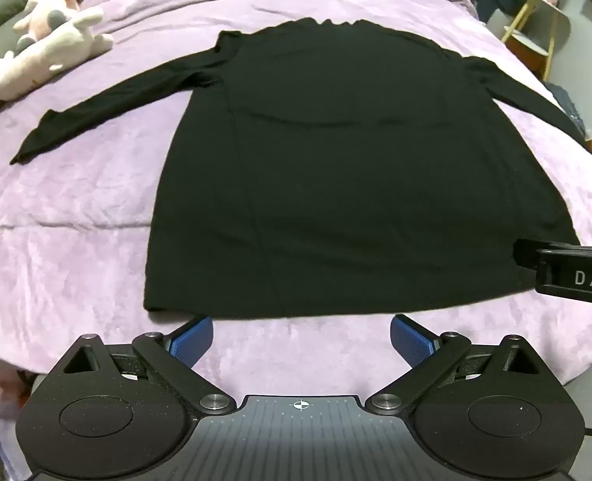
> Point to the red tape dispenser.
Red tape dispenser not found.
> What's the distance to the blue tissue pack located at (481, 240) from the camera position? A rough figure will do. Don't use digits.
Blue tissue pack not found.
